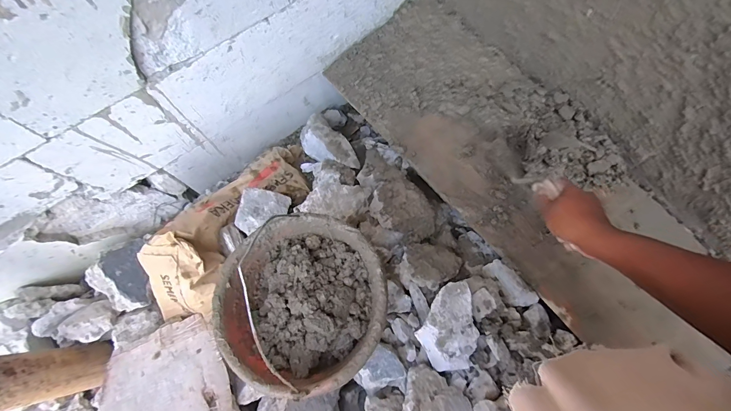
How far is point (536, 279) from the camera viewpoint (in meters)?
0.581

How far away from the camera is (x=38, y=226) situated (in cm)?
66.5

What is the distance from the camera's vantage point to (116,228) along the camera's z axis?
80.9 centimetres

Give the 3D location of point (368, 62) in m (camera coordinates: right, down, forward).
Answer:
(0.007, -0.330, 0.768)

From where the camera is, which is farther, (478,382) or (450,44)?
(450,44)

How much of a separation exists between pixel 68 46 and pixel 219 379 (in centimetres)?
56.2

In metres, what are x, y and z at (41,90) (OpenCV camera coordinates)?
(-0.471, -0.167, 0.484)

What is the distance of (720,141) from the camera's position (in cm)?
50.4

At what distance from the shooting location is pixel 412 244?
662mm

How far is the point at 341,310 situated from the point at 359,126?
0.636m

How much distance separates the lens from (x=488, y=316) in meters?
0.565

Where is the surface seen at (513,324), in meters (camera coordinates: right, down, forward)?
(0.257, 0.206, 0.575)

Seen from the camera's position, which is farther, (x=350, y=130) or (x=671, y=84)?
(x=350, y=130)

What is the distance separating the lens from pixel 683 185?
59.4cm

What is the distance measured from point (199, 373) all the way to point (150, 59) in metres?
0.551

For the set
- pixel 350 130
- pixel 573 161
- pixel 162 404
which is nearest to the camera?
pixel 162 404

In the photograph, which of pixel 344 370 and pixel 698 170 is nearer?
pixel 344 370

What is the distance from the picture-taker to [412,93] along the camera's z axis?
71.9 cm

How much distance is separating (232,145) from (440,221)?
54.3 cm

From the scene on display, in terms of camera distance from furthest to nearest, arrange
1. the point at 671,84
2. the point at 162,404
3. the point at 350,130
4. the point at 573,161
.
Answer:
the point at 350,130, the point at 573,161, the point at 162,404, the point at 671,84

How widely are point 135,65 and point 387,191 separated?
48.8 centimetres

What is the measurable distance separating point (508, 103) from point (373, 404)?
0.615 metres

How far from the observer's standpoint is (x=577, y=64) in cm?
61.2
